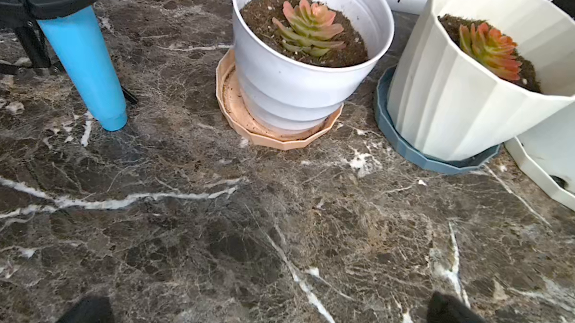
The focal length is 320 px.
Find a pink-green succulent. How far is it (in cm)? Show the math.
Position in the image: (313, 27)
Edges: (281, 37), (335, 16)
Span in pixels = √((335 − 281)² + (37 − 16)²) = 58 px
True span ≈ 5.0 cm
Depth = focal length × true span ÷ span in pixels = 320 × 5.0 ÷ 58 = 27.6 cm
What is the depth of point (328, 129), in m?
0.32
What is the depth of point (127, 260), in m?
0.25
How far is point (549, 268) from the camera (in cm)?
28.8
